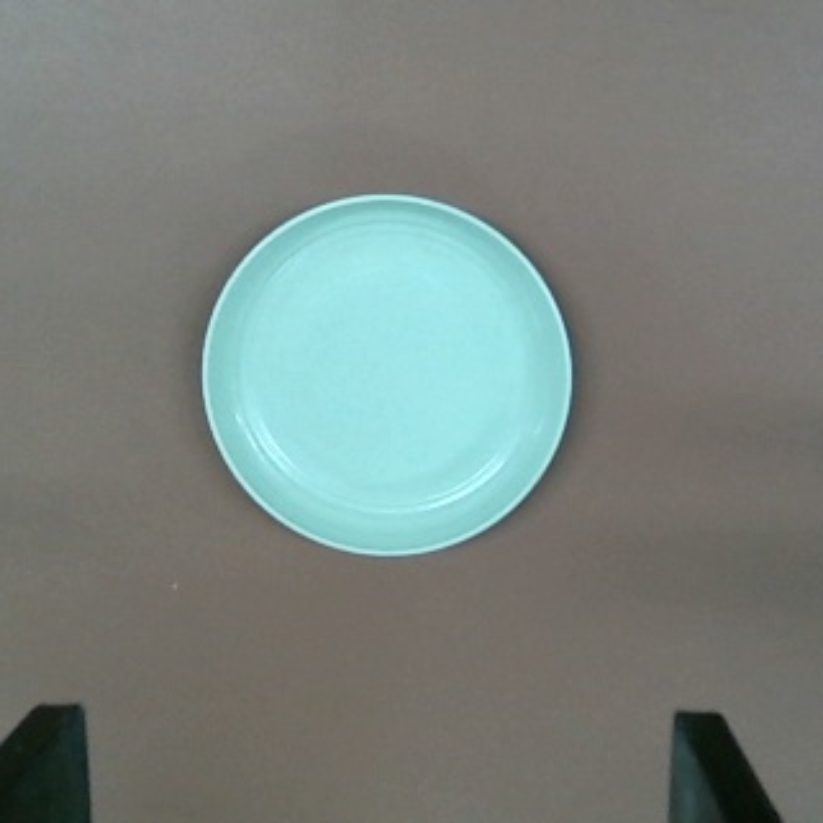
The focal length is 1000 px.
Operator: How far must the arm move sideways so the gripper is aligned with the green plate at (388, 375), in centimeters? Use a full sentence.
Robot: Lining my fingers up with the green plate at (388, 375) takes a sideways move of 2.3 cm left.
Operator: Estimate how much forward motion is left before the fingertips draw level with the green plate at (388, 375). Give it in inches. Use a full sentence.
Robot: The along-axis distance from the fingertips to the green plate at (388, 375) works out to 15.5 in.
